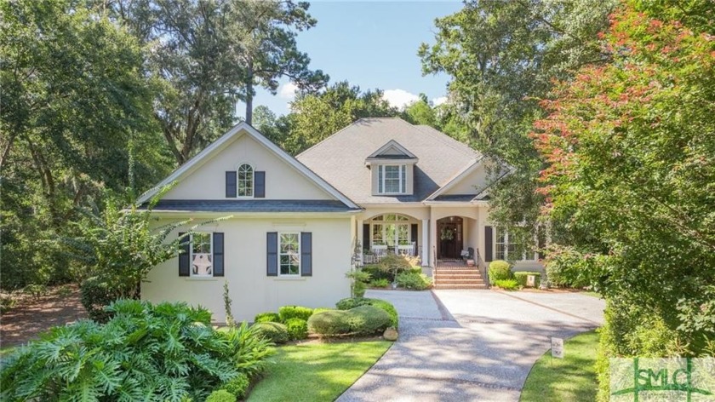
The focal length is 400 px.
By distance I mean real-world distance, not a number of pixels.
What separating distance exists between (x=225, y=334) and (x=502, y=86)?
1060 centimetres

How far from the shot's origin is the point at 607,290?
19.1ft

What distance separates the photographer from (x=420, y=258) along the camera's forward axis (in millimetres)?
21594

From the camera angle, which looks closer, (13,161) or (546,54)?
(546,54)

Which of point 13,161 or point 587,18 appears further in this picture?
point 13,161

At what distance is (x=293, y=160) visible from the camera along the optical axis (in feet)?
45.4

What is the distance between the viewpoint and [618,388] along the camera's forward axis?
18.5ft

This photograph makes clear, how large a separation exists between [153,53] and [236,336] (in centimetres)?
2437

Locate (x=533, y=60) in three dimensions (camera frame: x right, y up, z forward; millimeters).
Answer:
(5536, 4410, 12625)

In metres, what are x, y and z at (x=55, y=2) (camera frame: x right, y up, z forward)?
(-10.87, 7.16, 14.44)

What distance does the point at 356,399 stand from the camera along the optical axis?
746 cm

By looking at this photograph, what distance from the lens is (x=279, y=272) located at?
13656 mm

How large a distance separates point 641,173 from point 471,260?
16.9 m

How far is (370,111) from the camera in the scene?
39.7 m

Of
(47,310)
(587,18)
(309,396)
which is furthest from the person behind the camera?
(47,310)

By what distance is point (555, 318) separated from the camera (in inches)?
533

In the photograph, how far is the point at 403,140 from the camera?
83.2 feet

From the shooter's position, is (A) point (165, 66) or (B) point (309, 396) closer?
(B) point (309, 396)

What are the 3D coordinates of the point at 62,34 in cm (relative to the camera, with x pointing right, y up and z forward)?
(-1074, 606, 1459)

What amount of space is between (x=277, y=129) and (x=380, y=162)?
1825cm

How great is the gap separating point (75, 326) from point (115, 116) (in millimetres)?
11581

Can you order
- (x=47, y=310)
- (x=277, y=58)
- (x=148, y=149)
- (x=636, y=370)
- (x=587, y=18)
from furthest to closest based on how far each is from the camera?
(x=277, y=58) > (x=148, y=149) > (x=47, y=310) > (x=587, y=18) > (x=636, y=370)

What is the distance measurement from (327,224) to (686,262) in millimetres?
10166
